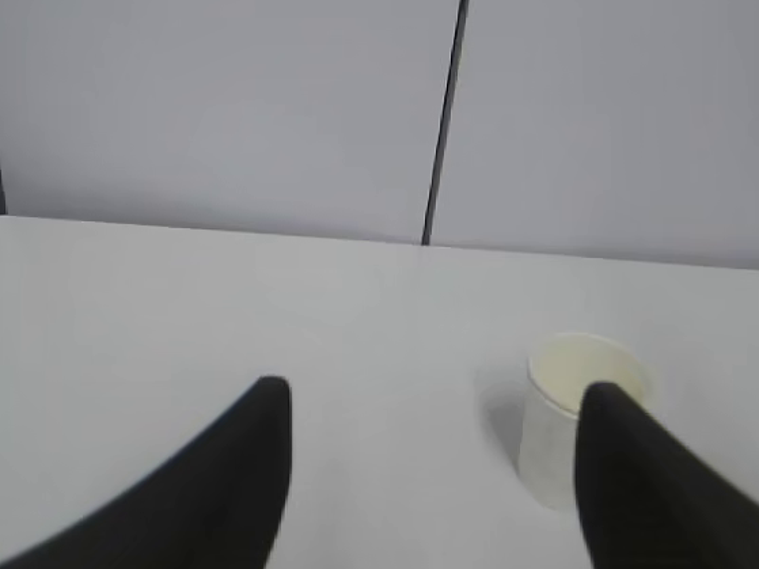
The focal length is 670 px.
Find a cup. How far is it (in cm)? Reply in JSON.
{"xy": [569, 361], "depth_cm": 40.9}
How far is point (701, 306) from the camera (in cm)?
61.4
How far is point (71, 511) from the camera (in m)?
0.35
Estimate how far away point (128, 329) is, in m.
0.48
